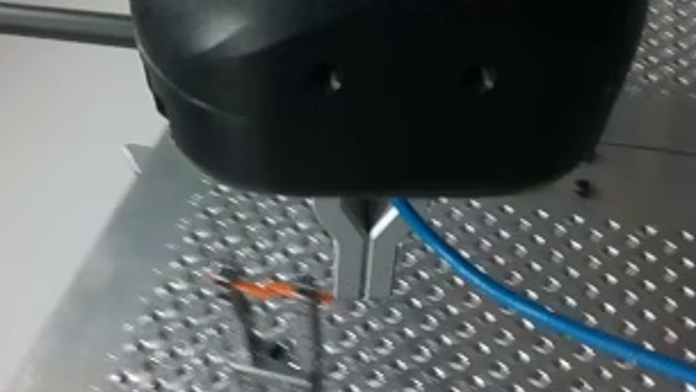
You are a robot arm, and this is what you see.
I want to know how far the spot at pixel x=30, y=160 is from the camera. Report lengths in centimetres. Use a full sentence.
The camera sees the spot at pixel x=30, y=160 at a depth of 149.6 centimetres.

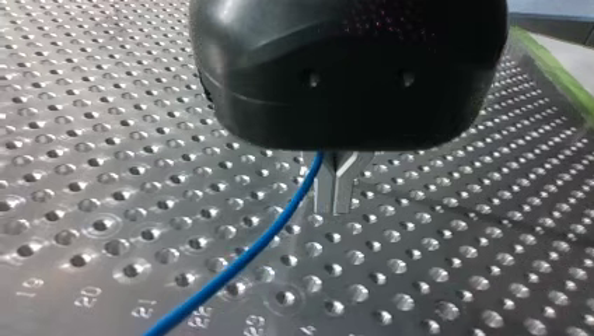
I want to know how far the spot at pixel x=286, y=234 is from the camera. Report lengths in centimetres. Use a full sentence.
The camera sees the spot at pixel x=286, y=234 at a depth of 19.9 centimetres.

